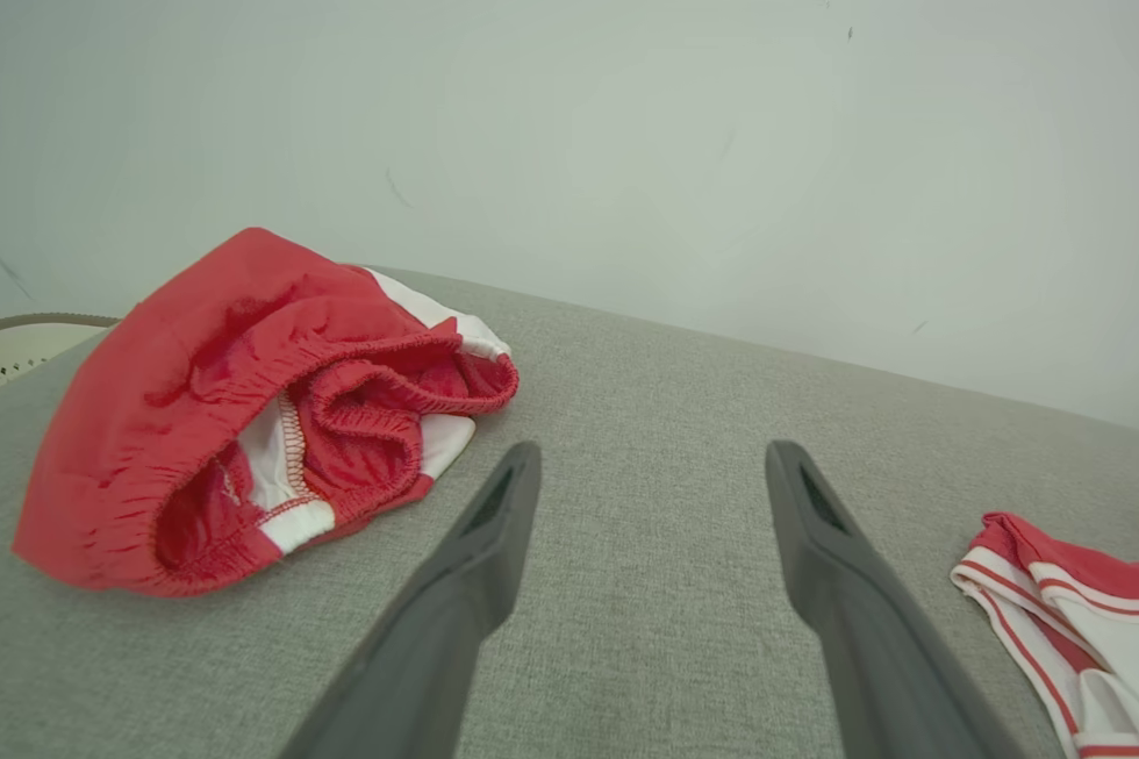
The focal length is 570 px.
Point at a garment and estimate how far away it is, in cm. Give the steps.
Position in the image: (271, 399)
Edge pixels: (122, 323), (353, 530)
Apparent span = sqrt((353 - 122)^2 + (530 - 323)^2) = 310 px
Physical span: about 10.8 cm
Depth = focal length * physical span / apparent span = 570 * 10.8 / 310 = 19.9 cm
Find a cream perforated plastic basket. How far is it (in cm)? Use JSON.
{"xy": [13, 344], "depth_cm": 56.8}
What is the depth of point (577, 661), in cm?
17.6
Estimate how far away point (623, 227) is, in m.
0.562
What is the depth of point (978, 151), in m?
0.522
